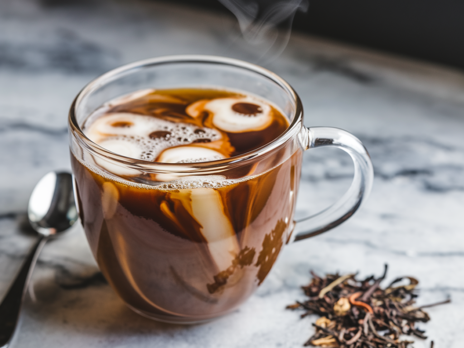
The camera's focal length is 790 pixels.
Query: Which is farther away in this picture, the mug handle at (x=354, y=189) or the glass mug at (x=215, y=194)?
Result: the mug handle
Query: Find the true width of the spoon bowl at (x=52, y=204).
Result: 30 mm
Query: Estimate, in the real 3D scene, the distance from the mug handle at (x=354, y=189) to the glass mug at (x=215, y=194).
Result: 68 mm
Query: how wide would u say the mug handle at (x=354, y=189) is
Result: 30 mm
Query: What's the grasp width for the glass mug at (x=215, y=194)?
Result: 96 mm
